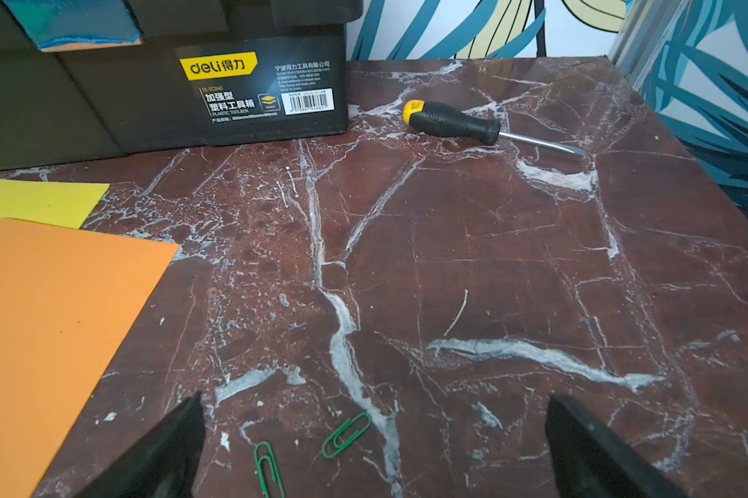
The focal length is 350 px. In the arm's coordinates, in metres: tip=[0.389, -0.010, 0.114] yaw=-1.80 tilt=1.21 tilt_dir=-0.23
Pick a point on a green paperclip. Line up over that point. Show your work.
Green paperclip: pixel (336, 440)
Spot straight below the gripper: (374, 478)
Offset right in the picture ≈ -0.020 m
Offset up in the picture ≈ 0.015 m
Picture right, in the arm's axes = (cos(yaw), sin(yaw)) = (cos(-1.80), sin(-1.80)) = (-0.227, -0.974)
Picture up, in the arm's axes = (-sin(yaw), cos(yaw)) = (0.974, -0.227)
Move = offset right × picture right + offset up × picture up = -0.020 × (-0.227, -0.974) + 0.015 × (0.974, -0.227) = (0.019, 0.016) m
Goal = tip + move = (0.389, -0.010) + (0.019, 0.016) = (0.408, 0.006) m
Length of the move = √(0.019² + 0.016²) = 0.025 m
Lined up before the move (within 0.02 m)? 0.025 ≥ 0.02, so no
